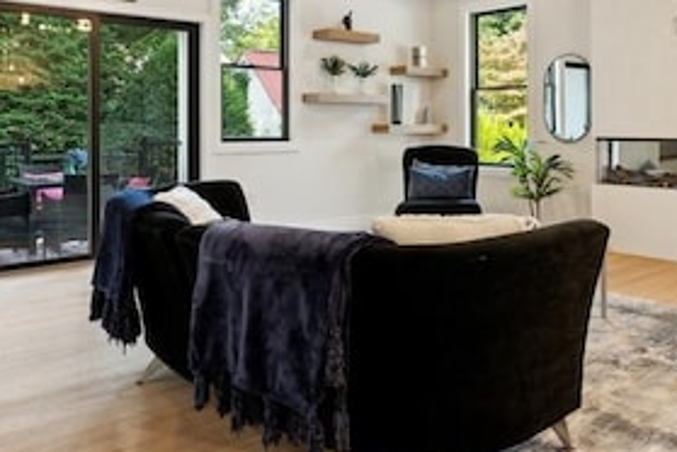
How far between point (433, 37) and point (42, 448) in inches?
240

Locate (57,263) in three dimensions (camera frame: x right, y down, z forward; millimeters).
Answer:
(-2152, 241, 5815)

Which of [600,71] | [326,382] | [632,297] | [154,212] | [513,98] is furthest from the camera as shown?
[513,98]

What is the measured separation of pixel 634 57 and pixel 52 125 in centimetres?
478

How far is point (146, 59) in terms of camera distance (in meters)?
5.94

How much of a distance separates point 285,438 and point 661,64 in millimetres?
4416

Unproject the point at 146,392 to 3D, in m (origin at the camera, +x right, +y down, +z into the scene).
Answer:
(-0.79, 0.69, 3.22)

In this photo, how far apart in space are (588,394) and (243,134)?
446cm

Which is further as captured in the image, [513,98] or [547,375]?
[513,98]

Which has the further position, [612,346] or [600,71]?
[600,71]

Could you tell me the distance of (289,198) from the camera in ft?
22.5

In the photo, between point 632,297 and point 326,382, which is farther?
point 632,297

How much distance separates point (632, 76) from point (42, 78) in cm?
479

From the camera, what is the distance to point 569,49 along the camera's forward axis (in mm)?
6273

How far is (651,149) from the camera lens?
5.51 meters

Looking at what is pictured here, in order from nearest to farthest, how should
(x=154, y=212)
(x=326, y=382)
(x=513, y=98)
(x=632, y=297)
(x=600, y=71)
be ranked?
(x=326, y=382) → (x=154, y=212) → (x=632, y=297) → (x=600, y=71) → (x=513, y=98)

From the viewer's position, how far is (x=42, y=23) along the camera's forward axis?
17.8 feet

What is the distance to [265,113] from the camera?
6675 mm

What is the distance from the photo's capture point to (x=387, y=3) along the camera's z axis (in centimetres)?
720

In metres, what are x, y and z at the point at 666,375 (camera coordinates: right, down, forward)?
(1.49, 0.66, 2.99)

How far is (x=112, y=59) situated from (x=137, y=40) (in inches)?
10.7

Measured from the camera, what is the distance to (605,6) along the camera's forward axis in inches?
219

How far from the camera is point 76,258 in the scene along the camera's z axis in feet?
19.4
